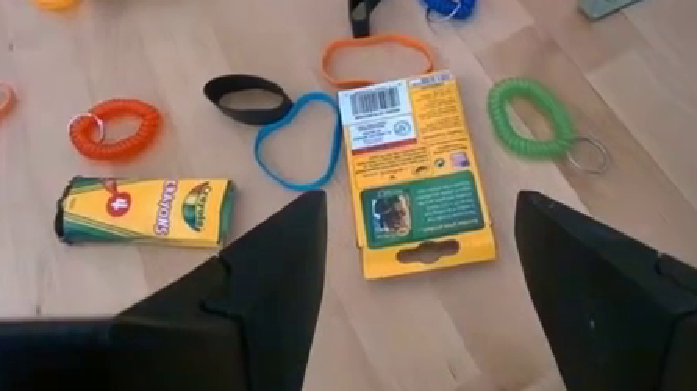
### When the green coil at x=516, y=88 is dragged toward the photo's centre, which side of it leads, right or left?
Left

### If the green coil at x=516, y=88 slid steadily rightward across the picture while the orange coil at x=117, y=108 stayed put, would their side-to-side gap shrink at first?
No

